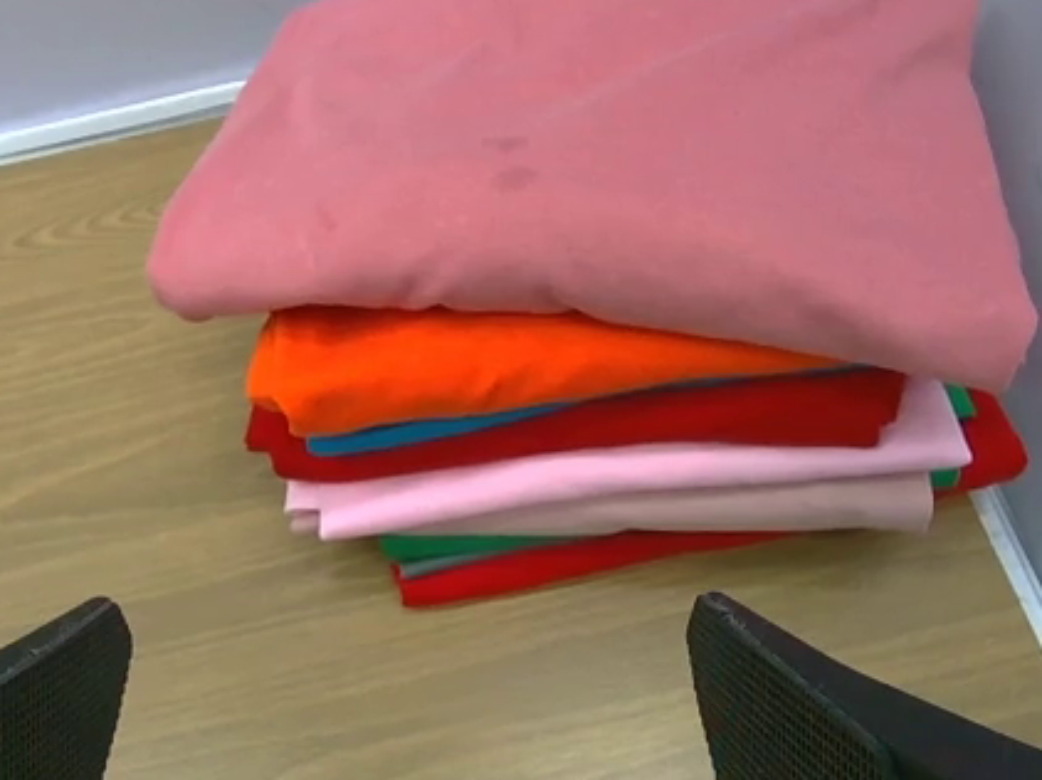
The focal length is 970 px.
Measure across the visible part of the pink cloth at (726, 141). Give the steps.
Actual size ≈ 27.7 cm
Opposite edges: (240, 98), (993, 165)
Size in the image = √((993 − 240)² + (165 − 98)²) = 756 px
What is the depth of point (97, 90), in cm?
57.2
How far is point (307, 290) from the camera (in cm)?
31.0
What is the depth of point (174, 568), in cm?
44.6
